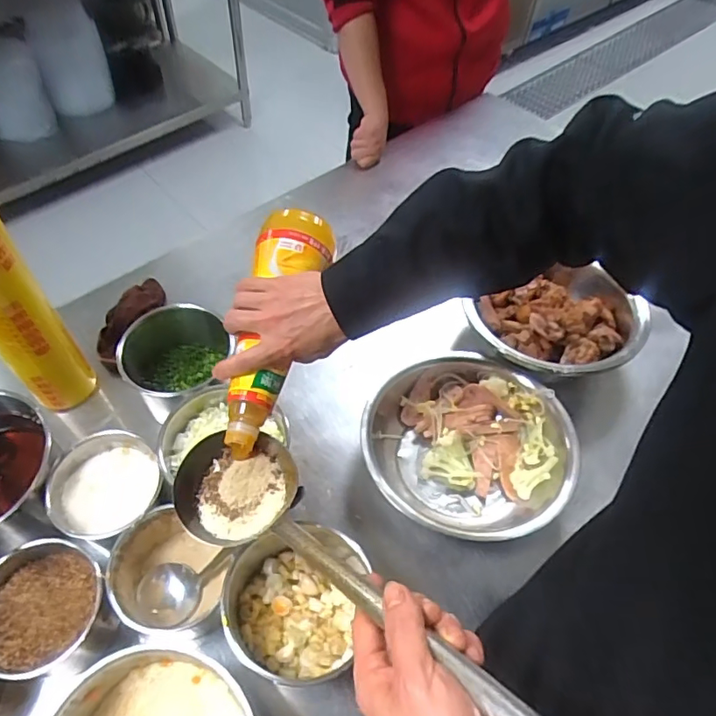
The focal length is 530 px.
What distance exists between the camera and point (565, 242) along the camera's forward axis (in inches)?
16.29

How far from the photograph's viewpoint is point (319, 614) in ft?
1.839

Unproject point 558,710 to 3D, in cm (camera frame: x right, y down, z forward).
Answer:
(12.9, 23.0, 34.3)

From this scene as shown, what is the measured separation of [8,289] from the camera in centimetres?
57.7

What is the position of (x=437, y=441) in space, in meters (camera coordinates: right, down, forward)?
(0.103, 0.113, 0.709)

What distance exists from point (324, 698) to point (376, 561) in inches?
6.43

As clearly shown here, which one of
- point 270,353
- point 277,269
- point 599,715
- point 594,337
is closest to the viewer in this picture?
point 599,715

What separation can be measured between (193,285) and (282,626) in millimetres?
592

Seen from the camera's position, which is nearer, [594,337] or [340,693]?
[340,693]

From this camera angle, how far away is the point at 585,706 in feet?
1.049

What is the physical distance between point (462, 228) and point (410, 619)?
12.36 inches

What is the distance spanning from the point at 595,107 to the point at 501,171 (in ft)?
0.246

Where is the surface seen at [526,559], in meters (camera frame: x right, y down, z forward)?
(0.200, 0.244, 0.641)

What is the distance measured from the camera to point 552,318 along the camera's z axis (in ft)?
2.527

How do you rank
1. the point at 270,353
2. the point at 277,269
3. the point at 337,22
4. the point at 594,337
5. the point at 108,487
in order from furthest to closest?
the point at 337,22, the point at 594,337, the point at 108,487, the point at 277,269, the point at 270,353

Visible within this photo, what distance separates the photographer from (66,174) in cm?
222.5

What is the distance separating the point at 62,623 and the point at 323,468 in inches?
13.96

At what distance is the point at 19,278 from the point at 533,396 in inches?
25.41

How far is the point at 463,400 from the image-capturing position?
72.5cm

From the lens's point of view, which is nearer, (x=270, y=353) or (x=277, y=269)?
(x=270, y=353)

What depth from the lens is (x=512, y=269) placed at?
0.467 meters

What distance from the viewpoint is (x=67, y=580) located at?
1.723 ft
